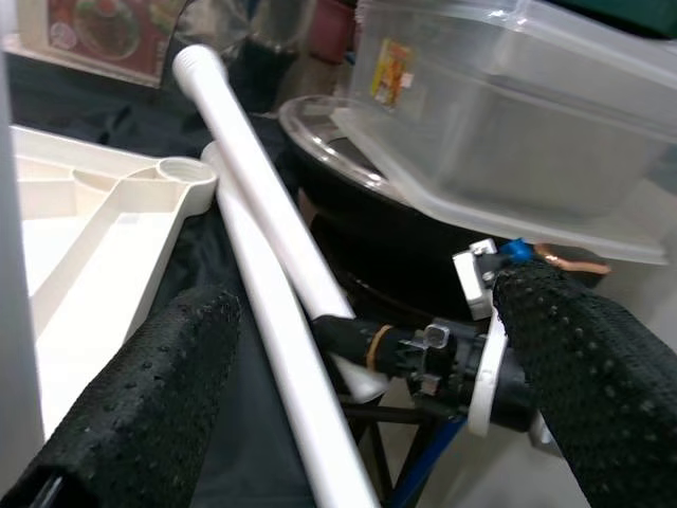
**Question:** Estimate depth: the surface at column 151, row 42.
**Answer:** 70.3 centimeters

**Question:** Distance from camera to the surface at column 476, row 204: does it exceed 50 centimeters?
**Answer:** no

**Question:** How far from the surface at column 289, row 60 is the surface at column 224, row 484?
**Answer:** 74.7 centimeters

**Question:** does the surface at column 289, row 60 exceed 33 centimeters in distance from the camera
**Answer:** yes

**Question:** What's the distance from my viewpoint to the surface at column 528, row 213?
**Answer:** 39.9 centimeters

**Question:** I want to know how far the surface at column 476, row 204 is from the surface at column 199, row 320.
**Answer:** 33.0 centimeters

